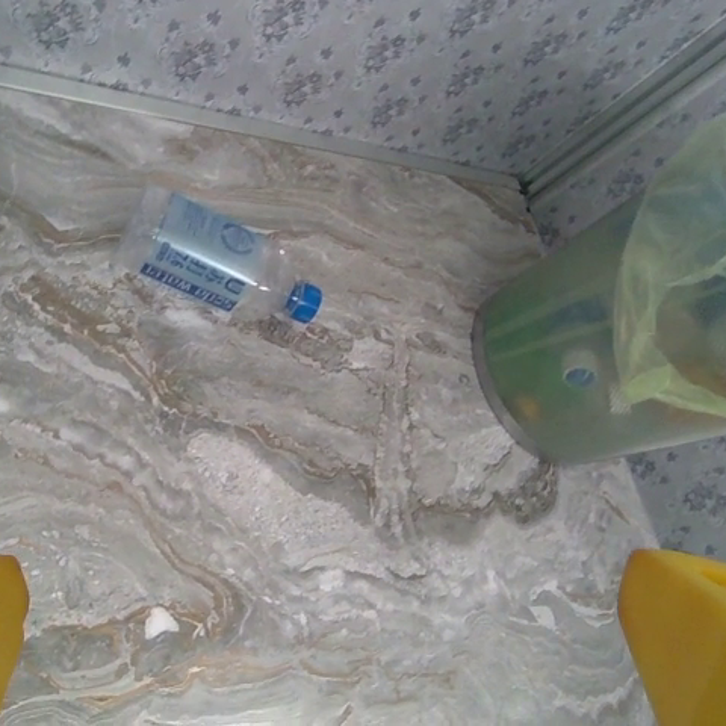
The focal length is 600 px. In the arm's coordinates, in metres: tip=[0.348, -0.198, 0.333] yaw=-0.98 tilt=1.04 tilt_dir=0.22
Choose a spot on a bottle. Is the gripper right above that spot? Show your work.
Bottle: at (206, 259)
Where the gripper would land: (27, 651)
Gap right in the picture ≈ 0.059 m
Gap up in the picture ≈ 0.255 m
Picture right, in the arm's axes = (cos(yaw), sin(yaw)) = (cos(-0.98), sin(-0.98)) = (0.557, -0.830)
Picture up, in the arm's axes = (-sin(yaw), cos(yaw)) = (0.830, 0.557)
Move = gap right × picture right + gap up × picture up = 0.059 × (0.557, -0.830) + 0.255 × (0.830, 0.557) = (0.245, 0.093) m
Goal = tip + move = (0.348, -0.198) + (0.245, 0.093) = (0.593, -0.105) m
Distance to move = √(0.245² + 0.093²) = 0.262 m
Lined up (within 0.02 m)? 0.262 ≥ 0.02, so no
